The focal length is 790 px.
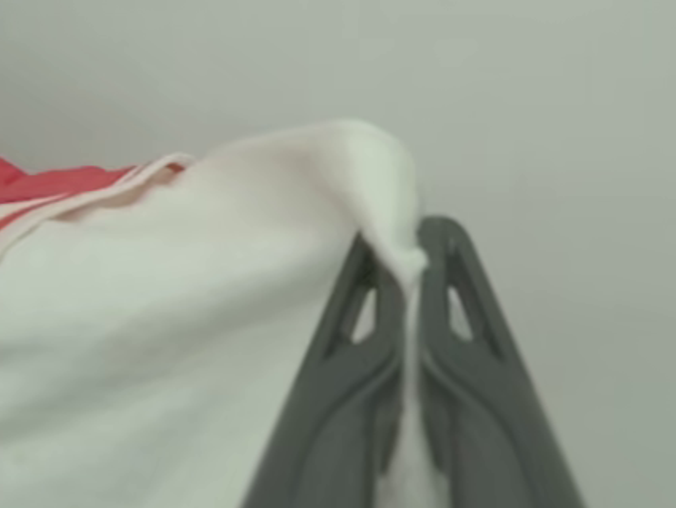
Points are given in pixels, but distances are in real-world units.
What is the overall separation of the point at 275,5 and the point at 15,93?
14.9 centimetres

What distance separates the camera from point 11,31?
39.3 cm

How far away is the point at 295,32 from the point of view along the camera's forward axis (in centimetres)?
36.5

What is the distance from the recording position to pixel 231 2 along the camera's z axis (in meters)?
0.363

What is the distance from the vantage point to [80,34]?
387mm

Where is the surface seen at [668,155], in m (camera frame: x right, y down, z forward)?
(0.159, -0.047, 0.357)

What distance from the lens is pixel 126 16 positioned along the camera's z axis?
1.237 feet

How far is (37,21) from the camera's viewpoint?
388mm

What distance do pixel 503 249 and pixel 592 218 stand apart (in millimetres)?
48

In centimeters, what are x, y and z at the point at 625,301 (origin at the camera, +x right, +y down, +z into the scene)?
(15.3, 2.5, 40.4)

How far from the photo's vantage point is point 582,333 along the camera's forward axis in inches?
16.45

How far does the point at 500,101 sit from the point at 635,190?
81 mm

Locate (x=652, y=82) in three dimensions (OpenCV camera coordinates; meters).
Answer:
(0.144, -0.078, 0.339)

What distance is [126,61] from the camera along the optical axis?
15.33 inches

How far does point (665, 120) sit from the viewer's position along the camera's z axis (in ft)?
1.143
